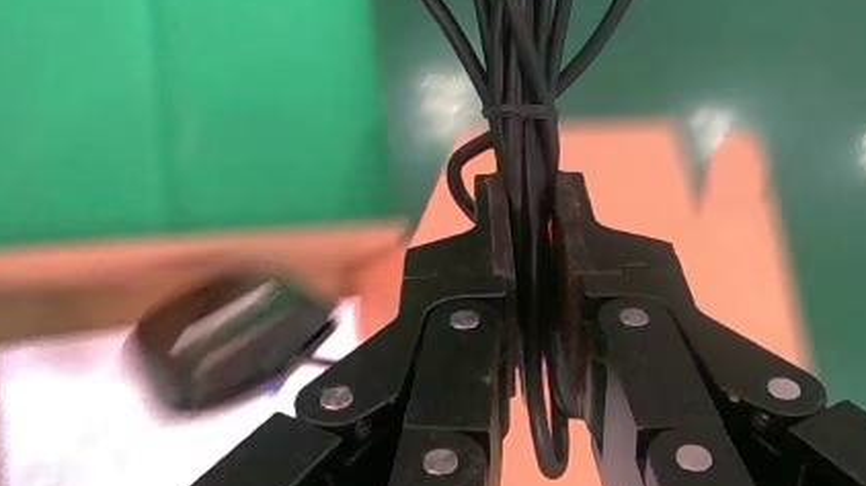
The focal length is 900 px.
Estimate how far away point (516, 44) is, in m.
0.14
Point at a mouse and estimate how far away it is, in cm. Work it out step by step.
Location: (218, 341)
Opposite edges: (147, 373), (312, 300)
Size in the image = √((312 - 147)² + (373 - 300)²) = 180 px
Actual size ≈ 6.5 cm
Distance = focal length · actual size / size in the image = 900 · 6.5 / 180 = 32.5 cm
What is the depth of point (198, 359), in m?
0.32
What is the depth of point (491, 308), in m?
0.12
